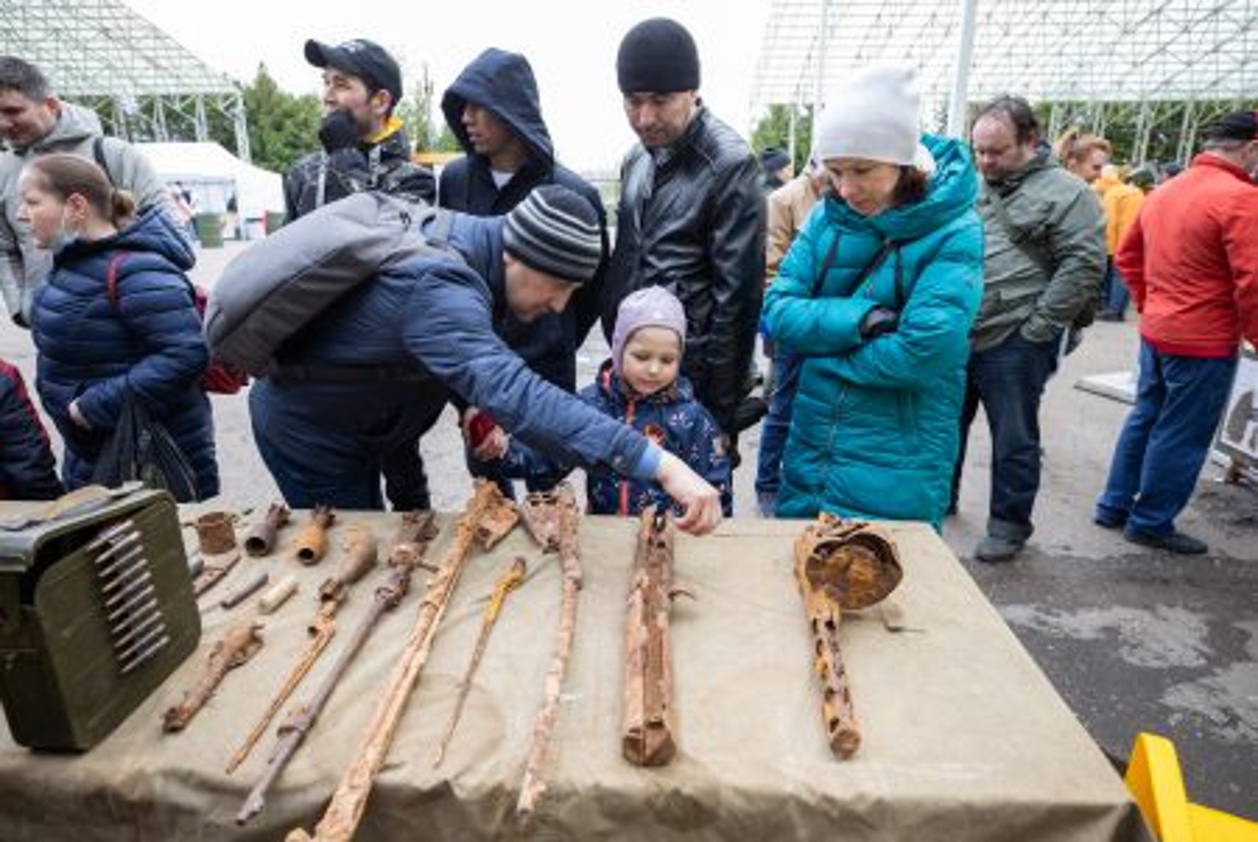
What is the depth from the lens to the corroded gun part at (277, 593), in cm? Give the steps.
Edge pixels: (258, 611), (298, 579)
Physical size across the view: about 11.0 cm
Size in the image = sqrt((298 - 258)^2 + (611 - 579)^2) = 51 px
Focal length: about 790 px
Distance = focal length * physical size / size in the image = 790 * 11.0 / 51 = 170.4 cm
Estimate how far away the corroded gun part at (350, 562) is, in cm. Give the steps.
Edge pixels: (364, 527), (322, 603)
Physical size across the view: about 20.0 cm
Size in the image = sqrt((364 - 322)^2 + (603 - 527)^2) = 87 px
Distance = focal length * physical size / size in the image = 790 * 20.0 / 87 = 181.6 cm
